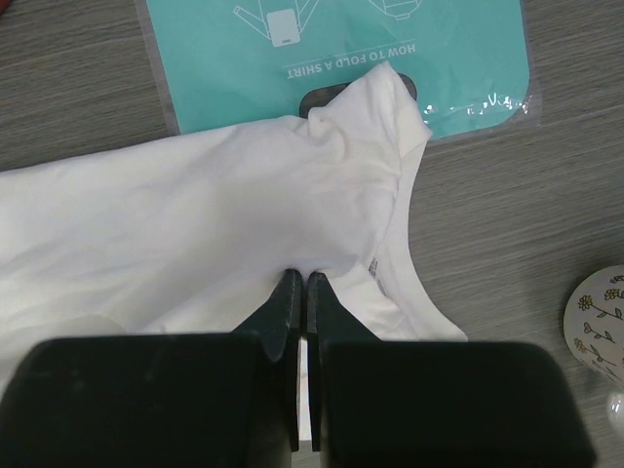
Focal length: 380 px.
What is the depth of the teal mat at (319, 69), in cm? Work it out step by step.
True size ≈ 25.7 cm
Edges: (164, 69), (528, 69)
Apparent size = 528 − 164 = 364 px
Distance from the camera = focal length × true size ÷ apparent size = 380 × 25.7 ÷ 364 = 26.8 cm
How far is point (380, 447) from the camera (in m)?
0.030
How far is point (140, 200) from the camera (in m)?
0.266
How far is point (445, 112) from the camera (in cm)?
27.2
